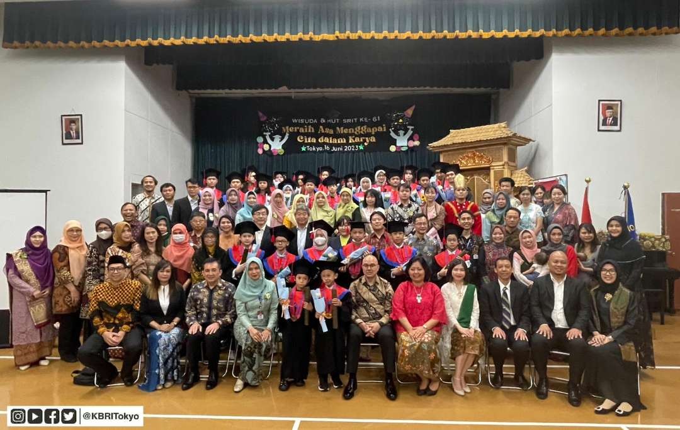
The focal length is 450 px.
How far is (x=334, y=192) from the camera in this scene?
20.1 feet

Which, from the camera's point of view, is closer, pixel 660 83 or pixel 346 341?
pixel 346 341

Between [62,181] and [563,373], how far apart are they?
7791mm

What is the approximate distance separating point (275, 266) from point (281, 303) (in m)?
0.50

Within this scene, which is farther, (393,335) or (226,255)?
(226,255)

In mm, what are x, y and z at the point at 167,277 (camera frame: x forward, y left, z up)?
(4035, 1554, -565)

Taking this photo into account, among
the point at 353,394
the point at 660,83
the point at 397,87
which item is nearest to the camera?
the point at 353,394

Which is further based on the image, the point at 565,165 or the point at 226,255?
the point at 565,165

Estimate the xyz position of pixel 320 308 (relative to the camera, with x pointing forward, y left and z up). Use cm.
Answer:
(383, 17, -80)

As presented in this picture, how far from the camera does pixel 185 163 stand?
33.6ft

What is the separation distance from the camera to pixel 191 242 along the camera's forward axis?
4.81 m

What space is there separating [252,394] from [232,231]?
1763 mm

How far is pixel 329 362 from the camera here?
12.5 feet

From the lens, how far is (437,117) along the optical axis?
34.4 feet

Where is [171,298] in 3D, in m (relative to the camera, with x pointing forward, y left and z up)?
(4.03, 1.52, -0.76)

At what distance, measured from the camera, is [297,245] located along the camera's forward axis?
4746 mm

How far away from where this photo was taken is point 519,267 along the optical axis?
4305 millimetres

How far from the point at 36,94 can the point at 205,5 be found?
10.7ft

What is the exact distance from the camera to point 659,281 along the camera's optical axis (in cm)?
604

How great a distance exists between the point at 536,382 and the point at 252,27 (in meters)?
6.31

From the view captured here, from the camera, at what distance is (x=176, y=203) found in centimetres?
571

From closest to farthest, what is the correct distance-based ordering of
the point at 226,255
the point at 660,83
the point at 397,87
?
the point at 226,255, the point at 660,83, the point at 397,87

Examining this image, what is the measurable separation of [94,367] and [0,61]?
21.2 feet
